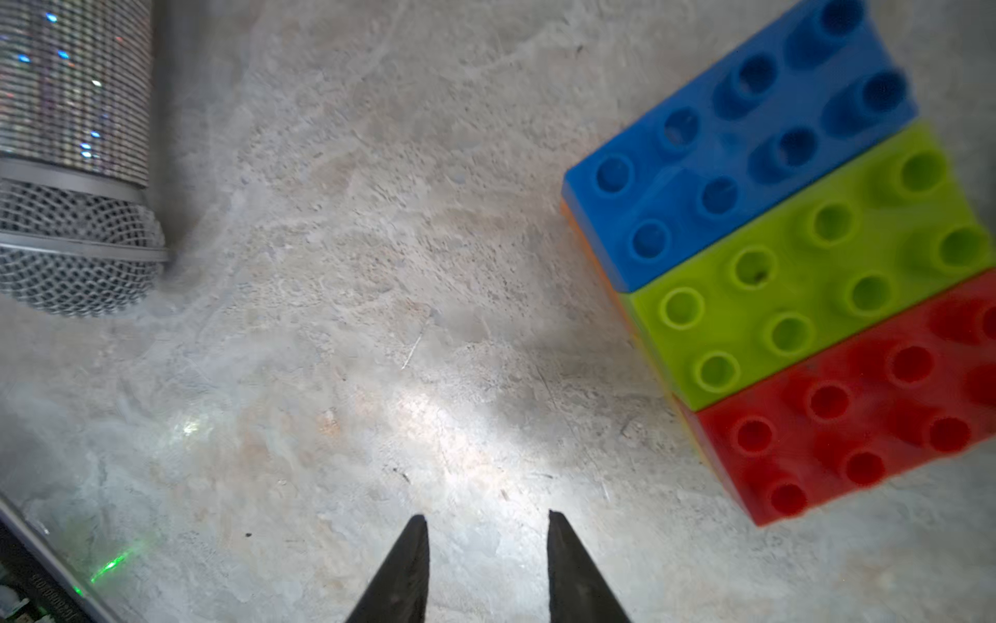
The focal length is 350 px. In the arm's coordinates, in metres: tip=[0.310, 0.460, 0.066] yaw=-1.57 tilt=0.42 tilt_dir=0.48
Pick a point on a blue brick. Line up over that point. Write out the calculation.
Blue brick: at (804, 96)
Spot straight below the gripper: (509, 449)
Error right in the picture ≈ 0.066 m
Error up in the picture ≈ 0.098 m
Picture right, in the arm's axes = (cos(yaw), sin(yaw)) = (cos(-1.57), sin(-1.57)) = (0.001, -1.000)
Picture up, in the arm's axes = (-sin(yaw), cos(yaw)) = (1.000, 0.001)
Move = error right × picture right + error up × picture up = 0.066 × (0.001, -1.000) + 0.098 × (1.000, 0.001) = (0.098, -0.066) m
New position = tip + move = (0.310, 0.460) + (0.098, -0.066) = (0.408, 0.394) m
Distance to move = √(0.098² + (-0.066)²) = 0.118 m
Already lined up (within 0.02 m)? 0.118 ≥ 0.02, so no
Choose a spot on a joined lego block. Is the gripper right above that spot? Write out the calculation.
Joined lego block: at (876, 239)
Spot straight below the gripper: (509, 449)
Error right in the picture ≈ 0.081 m
Error up in the picture ≈ 0.071 m
Picture right, in the arm's axes = (cos(yaw), sin(yaw)) = (cos(-1.57), sin(-1.57)) = (0.001, -1.000)
Picture up, in the arm's axes = (-sin(yaw), cos(yaw)) = (1.000, 0.001)
Move = error right × picture right + error up × picture up = 0.081 × (0.001, -1.000) + 0.071 × (1.000, 0.001) = (0.071, -0.081) m
New position = tip + move = (0.310, 0.460) + (0.071, -0.081) = (0.381, 0.379) m
Distance to move = √(0.071² + (-0.081)²) = 0.108 m
Lined up (within 0.02 m)? 0.108 ≥ 0.02, so no
